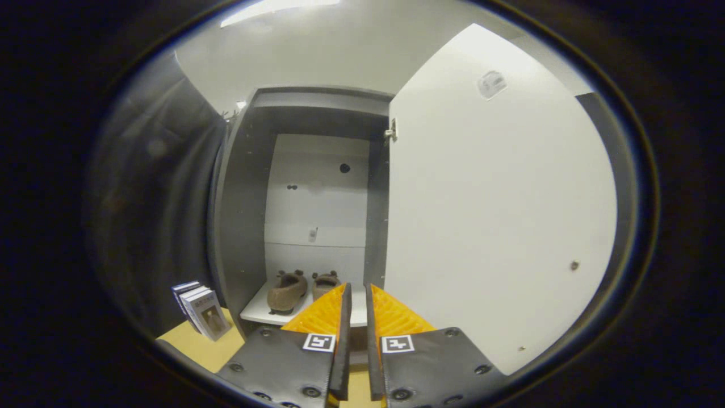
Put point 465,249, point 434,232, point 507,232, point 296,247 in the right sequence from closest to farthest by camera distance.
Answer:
point 507,232 → point 465,249 → point 434,232 → point 296,247

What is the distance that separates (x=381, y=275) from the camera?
16.25 inches

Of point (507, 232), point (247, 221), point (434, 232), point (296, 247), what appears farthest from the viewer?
point (296, 247)

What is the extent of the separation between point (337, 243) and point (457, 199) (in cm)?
48.4

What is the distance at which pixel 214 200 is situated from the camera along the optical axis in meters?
0.737

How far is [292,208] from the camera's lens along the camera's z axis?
58.9 cm

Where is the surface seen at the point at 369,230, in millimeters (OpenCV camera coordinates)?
(21, 97, 581)

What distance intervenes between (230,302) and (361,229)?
48.0cm

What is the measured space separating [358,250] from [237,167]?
1.559ft

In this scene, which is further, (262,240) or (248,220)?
(262,240)

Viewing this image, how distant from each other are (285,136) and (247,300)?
0.620m

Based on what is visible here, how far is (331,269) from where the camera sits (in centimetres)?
58.9

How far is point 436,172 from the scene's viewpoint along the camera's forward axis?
0.231 m

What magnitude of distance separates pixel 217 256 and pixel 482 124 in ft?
1.395

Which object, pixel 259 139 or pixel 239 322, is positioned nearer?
pixel 239 322

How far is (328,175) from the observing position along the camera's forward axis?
0.638 meters

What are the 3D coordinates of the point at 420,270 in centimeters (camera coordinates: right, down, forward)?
(8.5, 11.2, 24.8)

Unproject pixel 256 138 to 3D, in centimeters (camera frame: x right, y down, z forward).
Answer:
(-27.0, -19.2, 39.2)

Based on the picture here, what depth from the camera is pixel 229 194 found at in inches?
11.39

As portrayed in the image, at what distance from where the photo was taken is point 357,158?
67.3cm

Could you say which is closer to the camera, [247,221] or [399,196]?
[399,196]

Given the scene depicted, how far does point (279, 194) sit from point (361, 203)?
0.948 feet

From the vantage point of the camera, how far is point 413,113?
0.294 m
